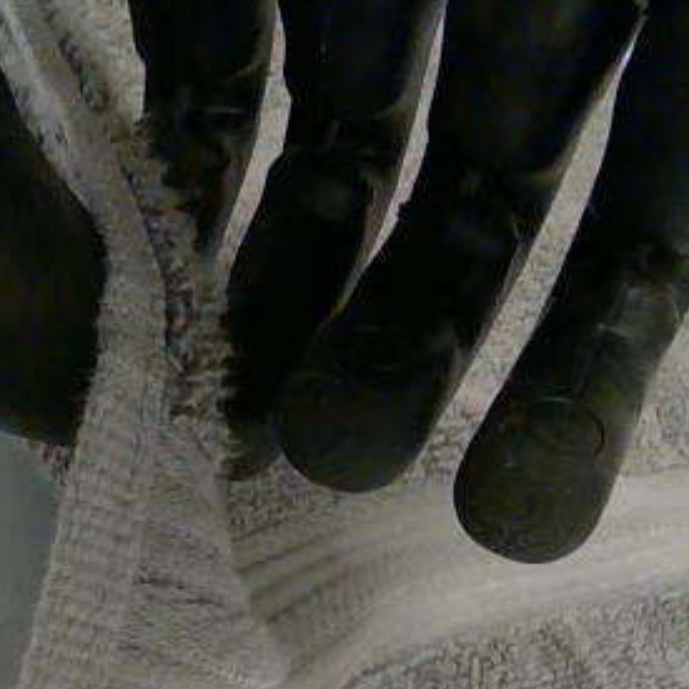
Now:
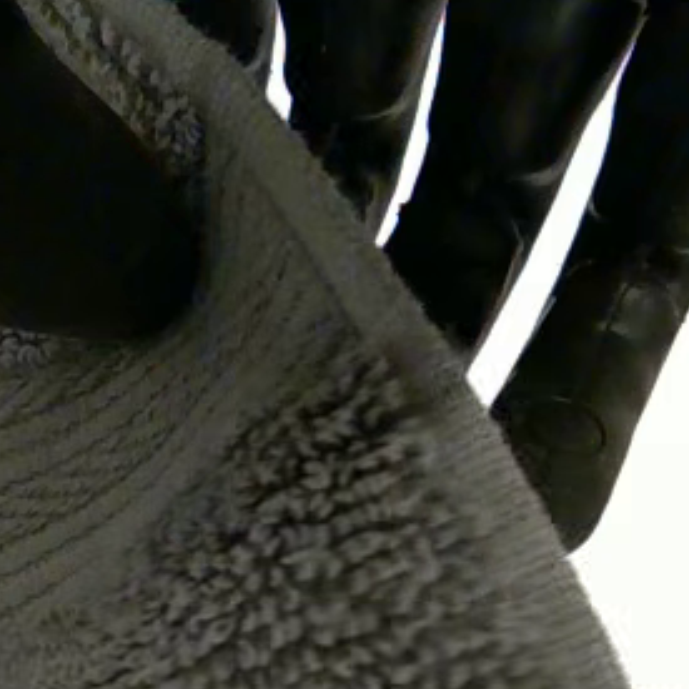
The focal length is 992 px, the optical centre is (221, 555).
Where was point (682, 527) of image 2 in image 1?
out of view
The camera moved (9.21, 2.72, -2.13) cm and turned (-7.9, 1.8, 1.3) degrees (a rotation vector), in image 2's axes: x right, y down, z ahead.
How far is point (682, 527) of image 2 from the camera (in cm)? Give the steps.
Same point in image 1: out of view, so can't triangulate
Depth ≈ 42.1 cm
